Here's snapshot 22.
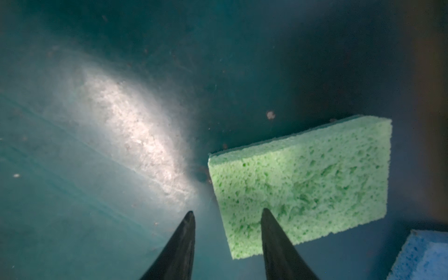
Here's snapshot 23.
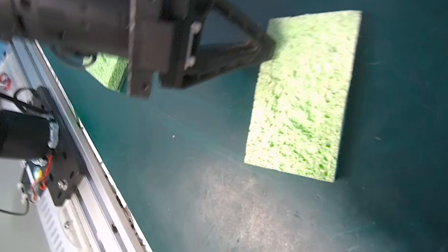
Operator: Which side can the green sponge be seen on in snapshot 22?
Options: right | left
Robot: right
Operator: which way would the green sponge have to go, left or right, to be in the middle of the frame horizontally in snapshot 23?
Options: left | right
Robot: left
